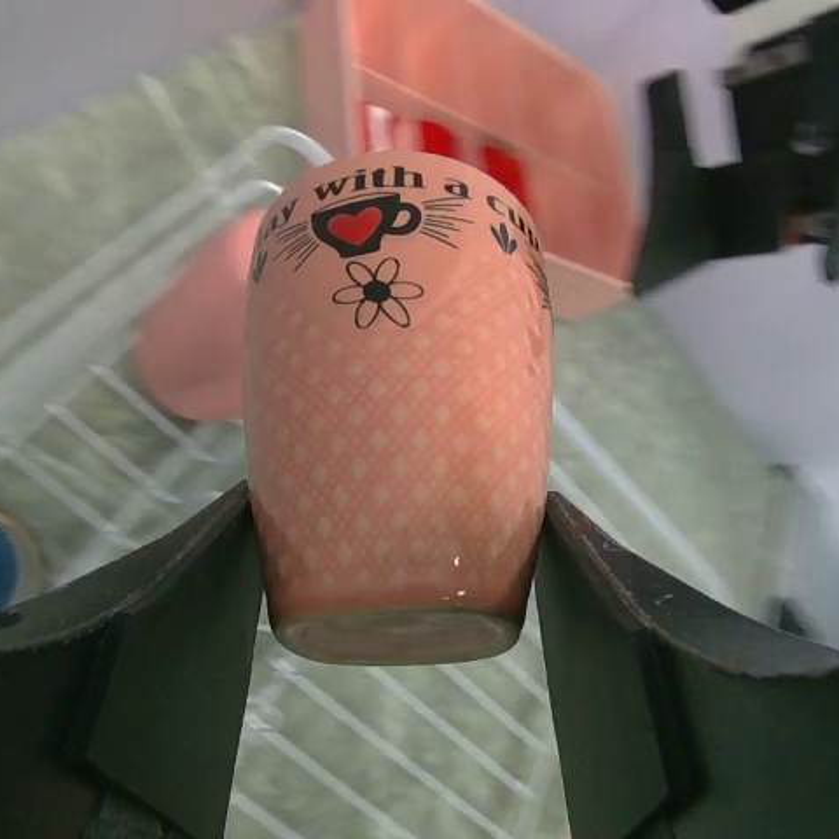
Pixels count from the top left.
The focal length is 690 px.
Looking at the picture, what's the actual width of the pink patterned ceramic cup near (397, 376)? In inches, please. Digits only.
2.3

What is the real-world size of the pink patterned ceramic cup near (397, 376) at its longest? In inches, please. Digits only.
4.0

